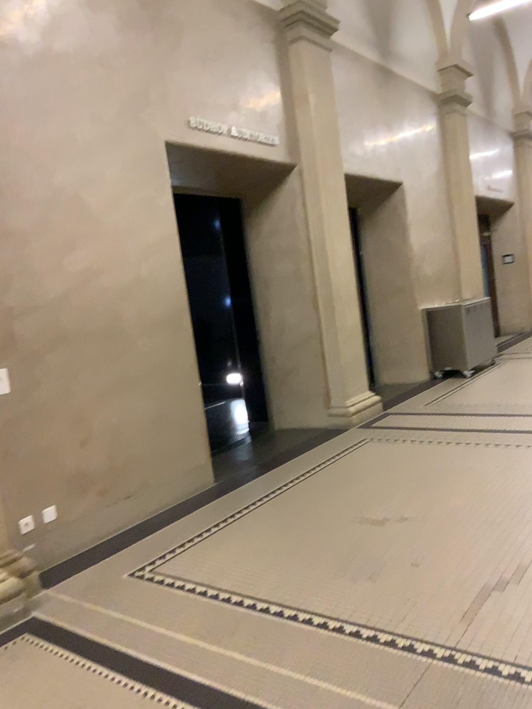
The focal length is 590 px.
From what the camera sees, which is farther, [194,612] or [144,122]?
[144,122]

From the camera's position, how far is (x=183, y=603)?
2869mm

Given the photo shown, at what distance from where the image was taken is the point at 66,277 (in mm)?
3807

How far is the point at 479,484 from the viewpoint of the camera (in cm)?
396

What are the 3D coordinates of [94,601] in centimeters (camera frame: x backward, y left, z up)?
(-301, 87, -130)

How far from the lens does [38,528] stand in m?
3.52

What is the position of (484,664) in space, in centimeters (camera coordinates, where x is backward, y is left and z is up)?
(-214, -80, -115)

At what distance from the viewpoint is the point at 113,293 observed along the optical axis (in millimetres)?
4113

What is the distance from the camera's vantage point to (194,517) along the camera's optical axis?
4.04 metres

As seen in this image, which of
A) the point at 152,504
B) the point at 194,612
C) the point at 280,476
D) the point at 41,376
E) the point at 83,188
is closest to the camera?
the point at 194,612

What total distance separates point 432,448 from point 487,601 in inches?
93.8

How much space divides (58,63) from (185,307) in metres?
1.95

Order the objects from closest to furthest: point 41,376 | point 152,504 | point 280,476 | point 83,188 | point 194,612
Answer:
1. point 194,612
2. point 41,376
3. point 83,188
4. point 152,504
5. point 280,476

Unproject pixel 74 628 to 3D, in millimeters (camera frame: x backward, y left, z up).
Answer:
(-2764, 888, -1320)

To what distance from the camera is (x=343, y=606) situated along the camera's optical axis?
105 inches

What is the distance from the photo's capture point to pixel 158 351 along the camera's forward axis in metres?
4.42

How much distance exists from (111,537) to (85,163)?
2.51 m

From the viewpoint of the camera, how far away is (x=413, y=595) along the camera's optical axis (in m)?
2.67

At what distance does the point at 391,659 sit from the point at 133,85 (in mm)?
4015

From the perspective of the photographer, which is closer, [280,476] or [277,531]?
[277,531]

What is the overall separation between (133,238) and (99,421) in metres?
1.33

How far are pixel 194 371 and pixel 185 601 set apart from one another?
2.11m

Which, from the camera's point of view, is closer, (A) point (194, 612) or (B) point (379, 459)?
(A) point (194, 612)
